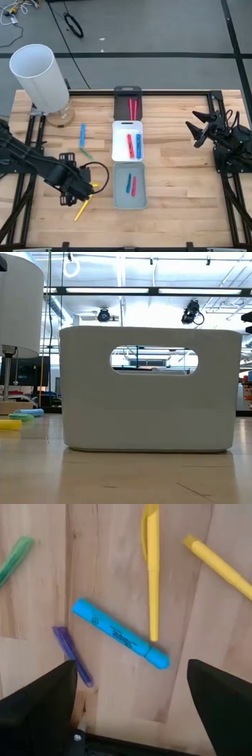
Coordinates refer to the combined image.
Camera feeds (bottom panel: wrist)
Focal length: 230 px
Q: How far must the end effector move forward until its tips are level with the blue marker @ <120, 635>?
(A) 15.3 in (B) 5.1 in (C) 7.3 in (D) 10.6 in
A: B
